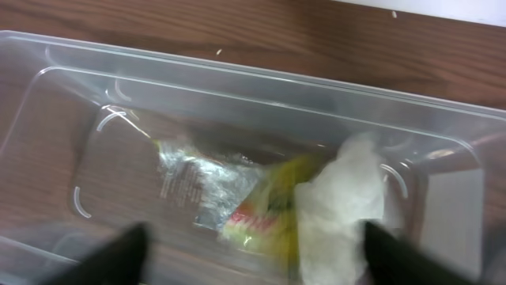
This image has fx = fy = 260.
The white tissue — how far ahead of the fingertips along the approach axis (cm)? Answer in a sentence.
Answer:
Along where the gripper points, the separation between its tips and the white tissue is 7.6 cm.
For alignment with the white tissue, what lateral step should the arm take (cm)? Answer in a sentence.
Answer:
The off-center distance of the white tissue from the gripper centerline is 6.1 cm right.
